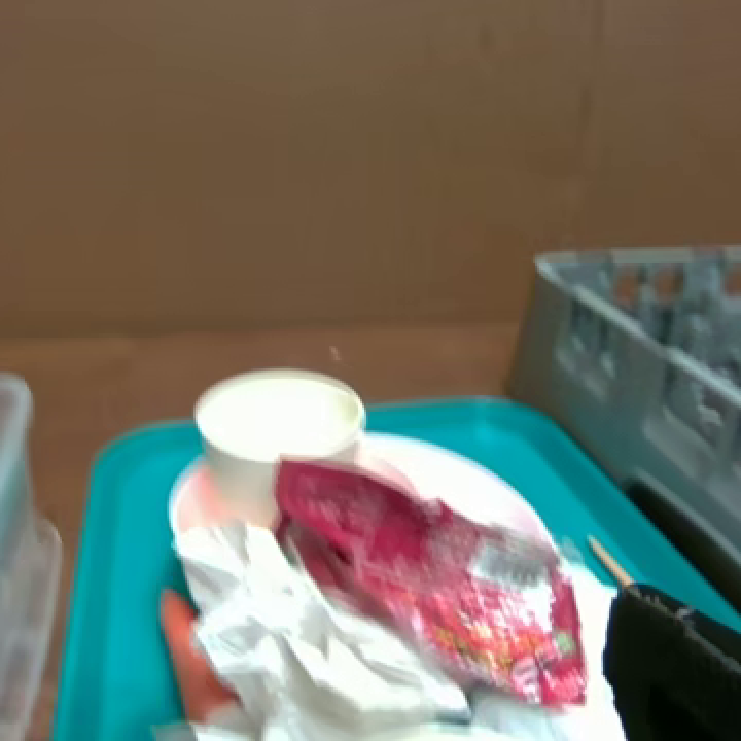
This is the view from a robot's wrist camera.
[INFO] the red wrapper at (460, 579) horizontal side vs hand: right
[INFO] remaining stroke from the jaw tips to the red wrapper at (460, 579) (mm): 131
